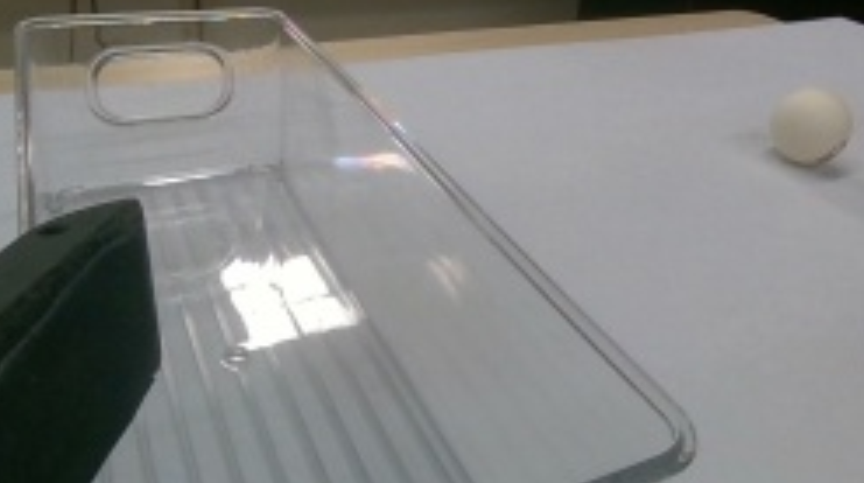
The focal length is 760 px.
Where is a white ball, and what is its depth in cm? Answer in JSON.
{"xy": [809, 117], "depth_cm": 38.1}
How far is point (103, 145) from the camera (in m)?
0.31
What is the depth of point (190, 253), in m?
0.29
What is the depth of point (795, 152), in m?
0.39
